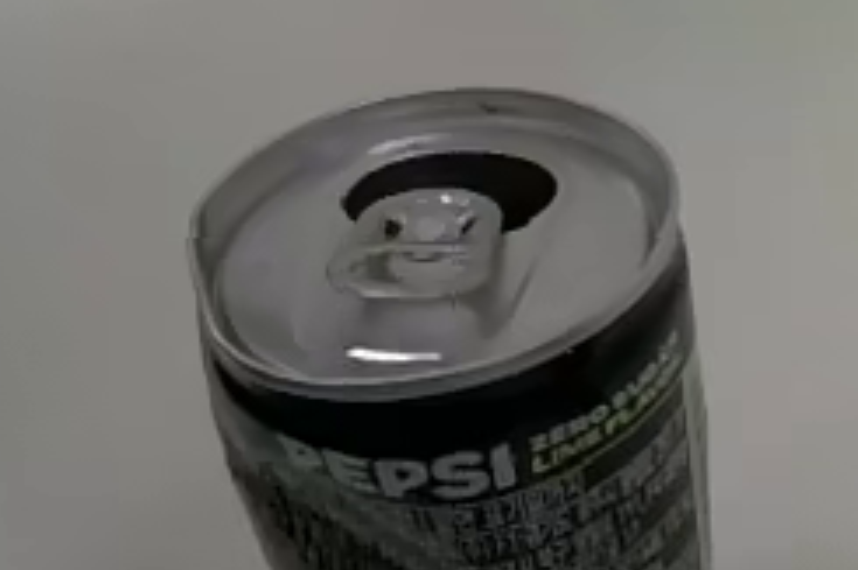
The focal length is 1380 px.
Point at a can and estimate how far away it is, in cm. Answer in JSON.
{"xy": [467, 403], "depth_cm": 12.5}
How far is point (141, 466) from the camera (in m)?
0.270
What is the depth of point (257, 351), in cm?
13.2
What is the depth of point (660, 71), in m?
0.372
